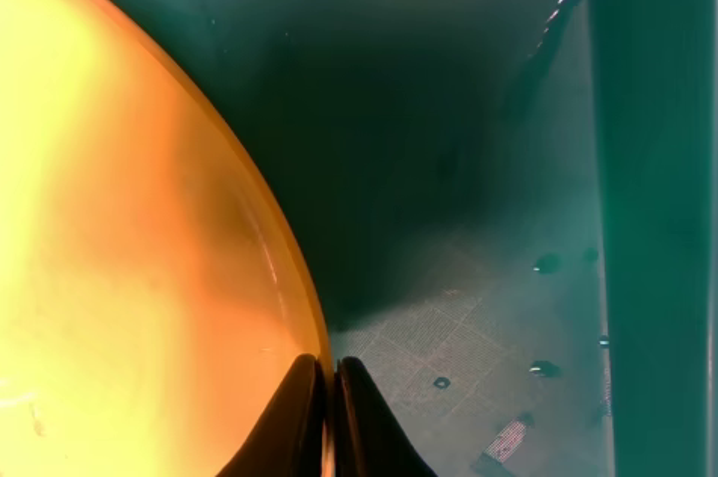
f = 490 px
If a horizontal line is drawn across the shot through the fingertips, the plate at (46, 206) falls above it.
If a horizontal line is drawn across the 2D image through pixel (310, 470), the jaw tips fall above it.
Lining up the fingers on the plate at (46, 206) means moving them 5.8 centimeters left and 2.8 centimeters up.
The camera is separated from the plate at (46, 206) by 10.2 centimeters.
